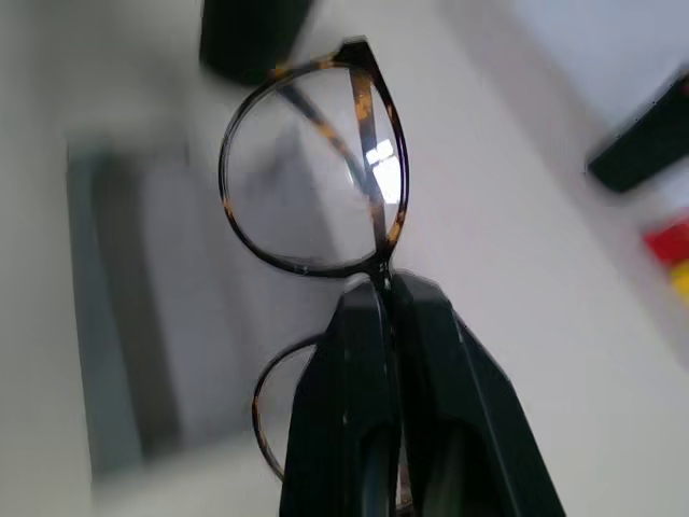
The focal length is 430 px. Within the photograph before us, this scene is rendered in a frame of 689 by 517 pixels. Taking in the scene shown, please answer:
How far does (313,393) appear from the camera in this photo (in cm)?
6.5

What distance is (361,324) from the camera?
0.234ft

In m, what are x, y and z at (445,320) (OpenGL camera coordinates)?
(0.018, -0.011, -0.072)

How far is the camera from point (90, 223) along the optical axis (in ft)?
0.673

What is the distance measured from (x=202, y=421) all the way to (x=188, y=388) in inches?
0.63

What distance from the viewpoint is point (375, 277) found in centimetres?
9.7

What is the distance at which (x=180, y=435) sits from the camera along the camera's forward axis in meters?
0.174

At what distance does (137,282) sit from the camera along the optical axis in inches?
7.87

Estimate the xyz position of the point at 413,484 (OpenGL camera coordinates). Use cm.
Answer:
(1.2, -3.7, -6.9)

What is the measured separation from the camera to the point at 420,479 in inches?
2.62

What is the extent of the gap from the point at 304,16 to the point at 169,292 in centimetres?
18.5

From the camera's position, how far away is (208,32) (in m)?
0.260

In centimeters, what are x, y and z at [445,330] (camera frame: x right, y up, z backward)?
(1.7, -1.2, -7.0)

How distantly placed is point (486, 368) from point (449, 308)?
1.3 cm

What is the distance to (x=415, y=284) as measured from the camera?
0.082 m
